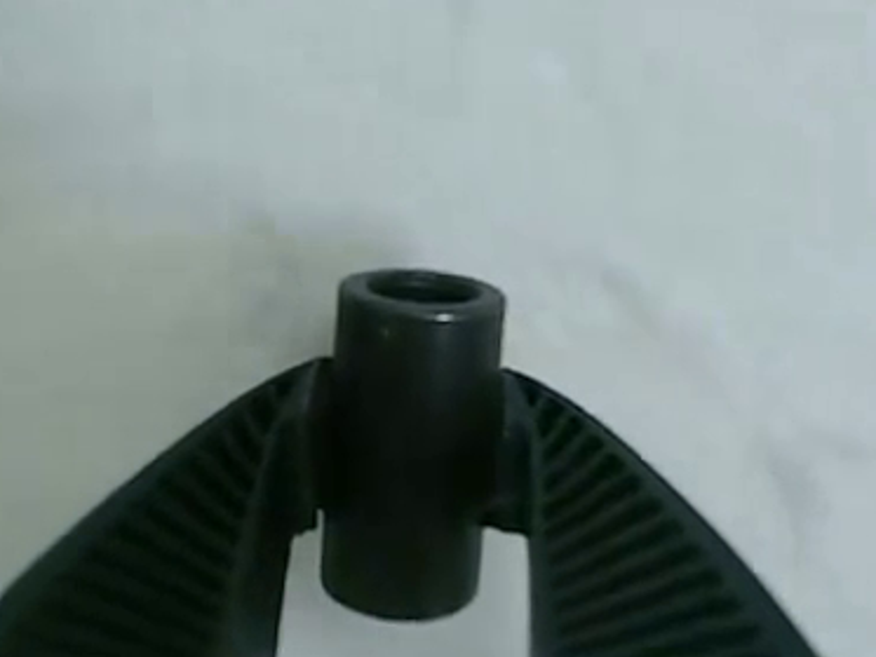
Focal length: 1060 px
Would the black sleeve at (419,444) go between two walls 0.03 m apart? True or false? True
